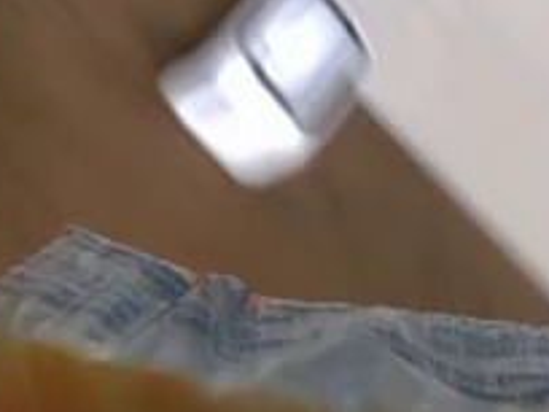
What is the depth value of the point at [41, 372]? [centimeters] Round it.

8 centimeters

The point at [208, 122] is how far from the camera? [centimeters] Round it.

59 centimeters

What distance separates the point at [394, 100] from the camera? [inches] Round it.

29 inches

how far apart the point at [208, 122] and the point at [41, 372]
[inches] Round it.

20 inches

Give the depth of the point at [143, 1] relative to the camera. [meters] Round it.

0.60 meters

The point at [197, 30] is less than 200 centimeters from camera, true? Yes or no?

yes

